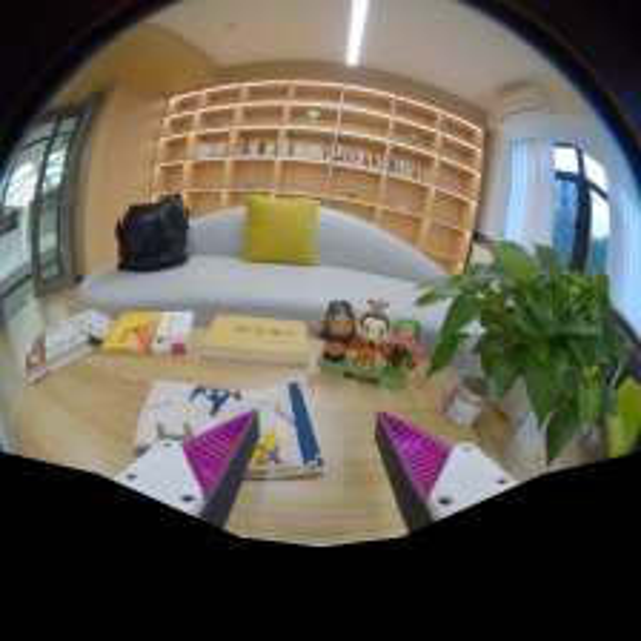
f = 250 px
Where in the image do you see a white sofa, and how far from the camera (in meters)? Format: JSON
=> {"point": [373, 264], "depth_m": 1.40}
Point to the towel, then give the depth in meters. Format: JSON
=> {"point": [281, 419], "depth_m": 0.32}
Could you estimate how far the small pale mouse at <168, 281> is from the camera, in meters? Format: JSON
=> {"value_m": null}
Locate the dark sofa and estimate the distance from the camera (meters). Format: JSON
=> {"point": null, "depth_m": null}
